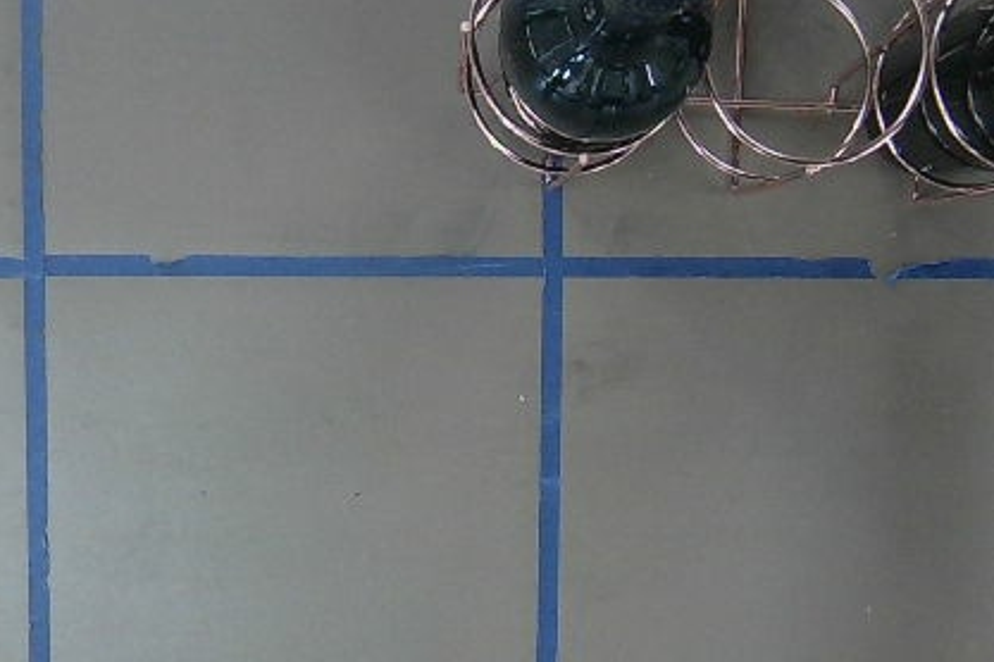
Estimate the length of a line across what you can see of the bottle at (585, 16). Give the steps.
Real size: about 6.6 cm
Edges: (501, 16), (706, 16)
Size in pixels = 706 - 501 = 205 px
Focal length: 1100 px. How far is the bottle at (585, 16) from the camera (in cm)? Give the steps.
Depth = focal length * real size / size in pixels = 1100 * 6.6 / 205 = 35.4 cm
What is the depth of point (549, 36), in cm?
35.1
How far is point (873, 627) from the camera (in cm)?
54.1
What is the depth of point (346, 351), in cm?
52.5
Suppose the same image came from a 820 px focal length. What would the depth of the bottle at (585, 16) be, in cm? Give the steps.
Depth = focal length * real size / size in pixels = 820 * 6.6 / 205 = 26.4 cm
